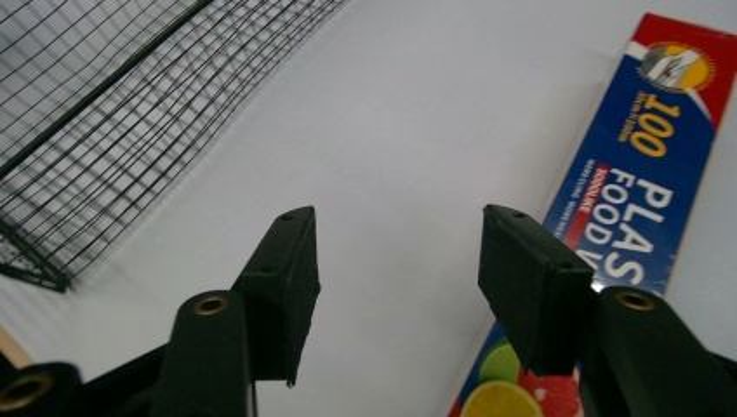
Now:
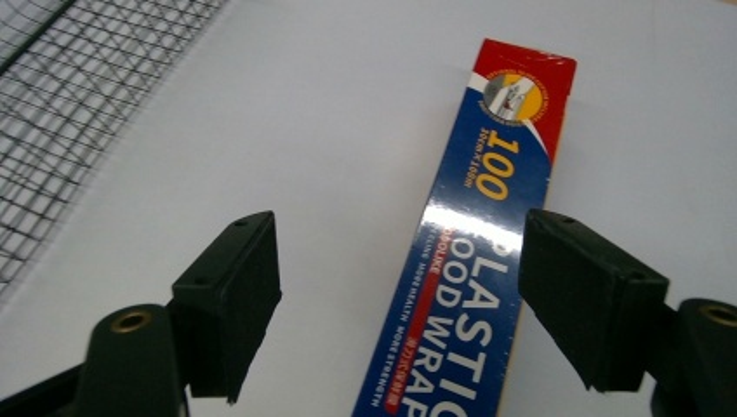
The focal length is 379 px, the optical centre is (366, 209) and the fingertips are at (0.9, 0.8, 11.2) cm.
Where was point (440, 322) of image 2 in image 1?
[589, 255]
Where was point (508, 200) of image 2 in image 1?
[666, 157]
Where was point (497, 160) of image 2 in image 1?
[656, 121]
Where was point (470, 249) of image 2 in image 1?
[622, 196]
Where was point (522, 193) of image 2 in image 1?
[681, 153]
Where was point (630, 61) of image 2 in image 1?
out of view
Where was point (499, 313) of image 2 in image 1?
[652, 258]
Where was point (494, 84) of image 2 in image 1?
[654, 53]
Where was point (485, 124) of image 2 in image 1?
[644, 88]
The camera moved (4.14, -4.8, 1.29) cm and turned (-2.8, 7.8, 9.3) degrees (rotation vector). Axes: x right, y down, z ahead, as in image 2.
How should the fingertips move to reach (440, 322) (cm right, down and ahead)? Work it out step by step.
Match in image 1: (589, 255)
Lens distortion: small
With the camera's turn undone = (589, 255) rotated by (2.8, -7.8, -9.3) degrees = (527, 204)
Disparity in y = 204 - 322 = -118 px
Pixels from centre = 204 - 209 = -5 px
Depth = (focal length * move down - pixels from centre * move ahead) / disparity = (379 * (-4.8) - (-5) * 1.29) / (-118) = (-1819.2 - (-6.45)) / (-118) = -1812.75 / (-118) = 15.4 cm
Right of the camera = (x - centre x) * depth / focal length = (440 - 366) * 15.4 / 379 = 3.0 cm
Down from the camera = (y - centre y) * depth / focal length = (322 - 209) * 15.4 / 379 = 4.6 cm
From the fingertips = (right, down, depth) - fingertips = (3.0, 4.6, 15.4) - (0.9, 0.8, 11.2) = (2.1, 3.8, 4.2) cm
Would closing now pinch that exact spot? no
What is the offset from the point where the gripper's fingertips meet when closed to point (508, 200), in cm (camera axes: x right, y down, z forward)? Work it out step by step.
Match in image 1: (666, 157)
Lens distortion: small
With the camera's turn undone = (666, 157) rotated by (2.8, -7.8, -9.3) degrees = (580, 103)
Disparity in y = 103 - 200 = -97 px
Pixels from centre = 103 - 209 = -106 px
Depth = (focal length * move down - pixels from centre * move ahead) / disparity = (379 * (-4.8) - (-106) * 1.29) / (-97) = (-1819.2 - (-136.74)) / (-97) = -1682.46 / (-97) = 17.3 cm
Right of the camera = (x - centre x) * depth / focal length = (508 - 366) * 17.3 / 379 = 6.5 cm
Down from the camera = (y - centre y) * depth / focal length = (200 - 209) * 17.3 / 379 = -0.4 cm
From the fingertips = (right, down, depth) - fingertips = (6.5, -0.4, 17.3) - (0.9, 0.8, 11.2) = (5.6, -1.2, 6.1) cm
Would closing now pinch that exact spot? no
